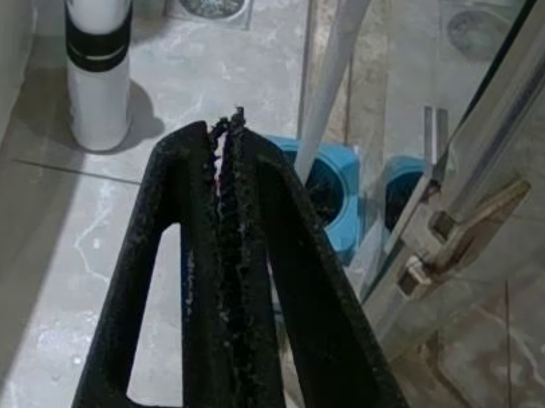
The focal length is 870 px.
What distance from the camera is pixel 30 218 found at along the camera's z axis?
72.7 centimetres

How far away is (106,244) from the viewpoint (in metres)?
0.73

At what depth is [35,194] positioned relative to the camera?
74.0cm

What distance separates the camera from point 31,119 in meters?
0.78

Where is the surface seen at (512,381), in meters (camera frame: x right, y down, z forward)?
(0.176, 0.135, 0.698)

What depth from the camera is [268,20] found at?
0.91m

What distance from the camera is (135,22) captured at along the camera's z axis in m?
0.87

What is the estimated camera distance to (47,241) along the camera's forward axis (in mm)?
720

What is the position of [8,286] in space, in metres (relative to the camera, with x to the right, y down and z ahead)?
(-0.218, 0.068, 0.690)

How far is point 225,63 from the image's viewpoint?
86.4 centimetres

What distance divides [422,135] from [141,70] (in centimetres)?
42.5

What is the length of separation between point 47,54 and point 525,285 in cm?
47.5

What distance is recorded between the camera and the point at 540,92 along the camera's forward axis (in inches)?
13.50

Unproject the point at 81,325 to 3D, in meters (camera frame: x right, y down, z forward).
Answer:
(-0.156, 0.098, 0.687)
